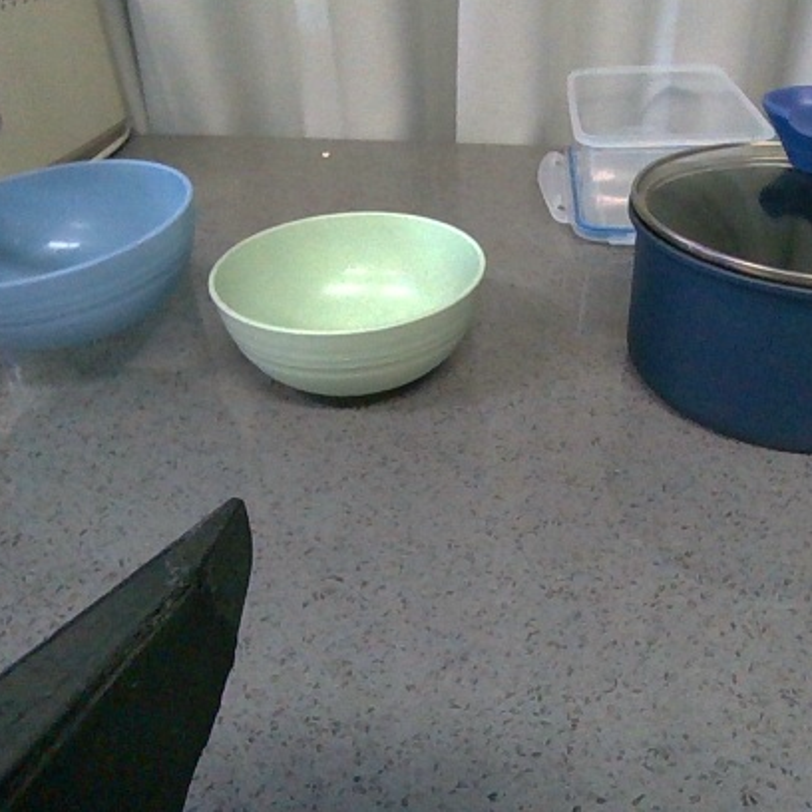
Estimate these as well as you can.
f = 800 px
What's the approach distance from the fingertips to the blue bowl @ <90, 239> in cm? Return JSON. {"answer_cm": 34.1}
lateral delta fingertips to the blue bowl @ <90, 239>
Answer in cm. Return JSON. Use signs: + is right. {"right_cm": -24.0}
